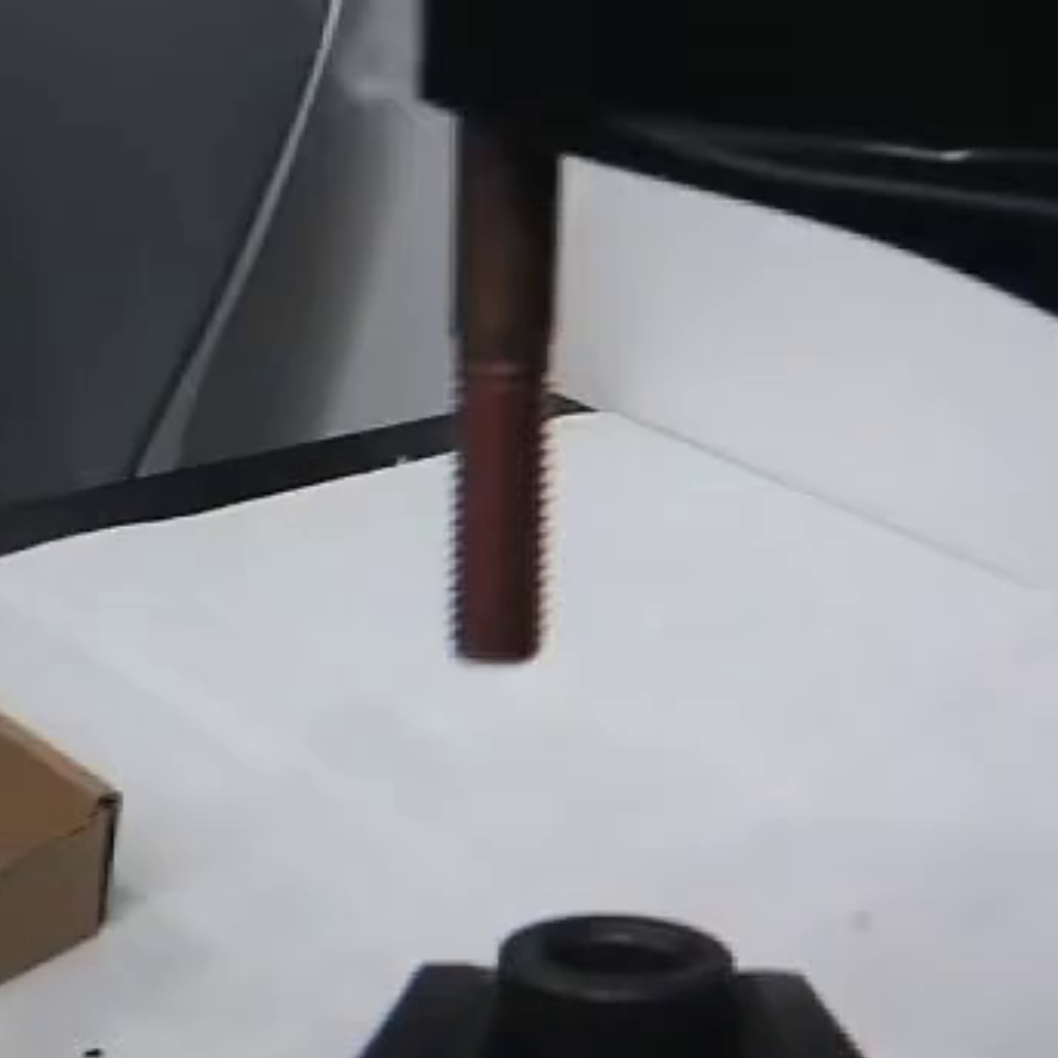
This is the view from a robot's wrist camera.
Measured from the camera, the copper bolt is 13 cm away.
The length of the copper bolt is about 5 cm.
